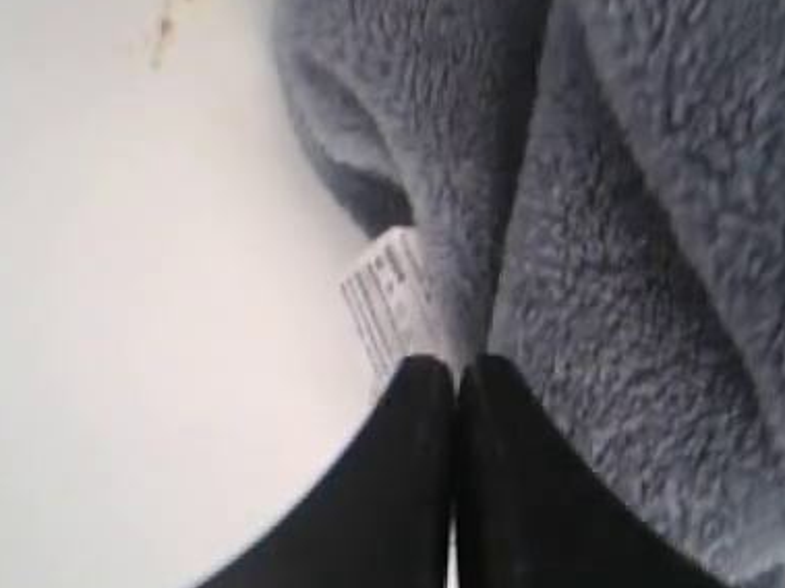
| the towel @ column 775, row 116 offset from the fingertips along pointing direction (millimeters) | 16 |
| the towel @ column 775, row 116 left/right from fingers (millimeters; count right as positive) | +38 |
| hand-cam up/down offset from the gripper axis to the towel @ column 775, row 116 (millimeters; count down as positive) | -40 |
